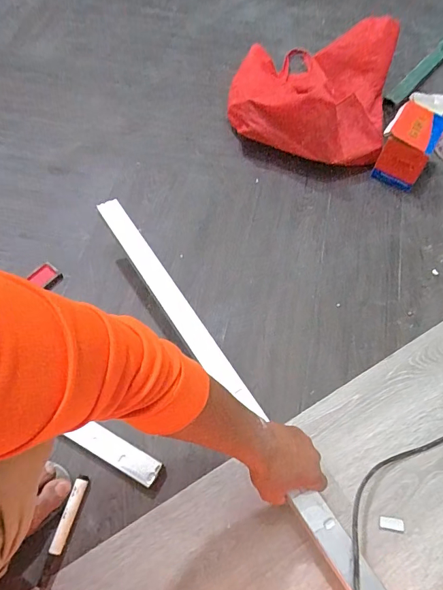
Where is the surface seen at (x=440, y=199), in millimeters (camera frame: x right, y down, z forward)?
(457, -197, 845)

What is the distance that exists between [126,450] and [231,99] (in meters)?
0.778

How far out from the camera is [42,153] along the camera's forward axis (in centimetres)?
91.6

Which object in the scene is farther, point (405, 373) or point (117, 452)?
point (405, 373)

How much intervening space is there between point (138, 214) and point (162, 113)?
1.032 ft

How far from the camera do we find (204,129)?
3.127 ft

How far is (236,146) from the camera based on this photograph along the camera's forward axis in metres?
0.913

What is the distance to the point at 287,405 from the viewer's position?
0.648 metres

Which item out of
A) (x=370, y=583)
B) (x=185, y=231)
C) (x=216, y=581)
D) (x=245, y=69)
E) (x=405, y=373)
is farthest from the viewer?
(x=245, y=69)

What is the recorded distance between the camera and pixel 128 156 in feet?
3.022

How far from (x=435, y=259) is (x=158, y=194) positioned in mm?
566

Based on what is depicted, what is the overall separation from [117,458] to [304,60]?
1.021 metres

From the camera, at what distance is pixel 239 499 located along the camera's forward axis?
0.579 meters

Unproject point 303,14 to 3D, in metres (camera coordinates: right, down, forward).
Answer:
(0.223, -0.753, 1.127)

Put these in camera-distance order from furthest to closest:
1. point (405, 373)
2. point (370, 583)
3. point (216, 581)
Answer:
point (405, 373) → point (216, 581) → point (370, 583)

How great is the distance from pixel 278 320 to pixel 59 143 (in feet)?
2.156

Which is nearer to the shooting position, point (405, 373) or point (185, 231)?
point (405, 373)

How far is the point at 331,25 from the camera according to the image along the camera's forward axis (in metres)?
1.129

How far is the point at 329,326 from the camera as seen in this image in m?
0.713

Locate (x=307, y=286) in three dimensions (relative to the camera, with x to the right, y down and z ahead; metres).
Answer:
(0.162, -0.016, 0.750)

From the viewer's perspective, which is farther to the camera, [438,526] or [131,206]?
[131,206]

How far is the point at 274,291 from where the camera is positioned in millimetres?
743

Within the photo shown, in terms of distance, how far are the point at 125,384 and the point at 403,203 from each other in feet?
2.442
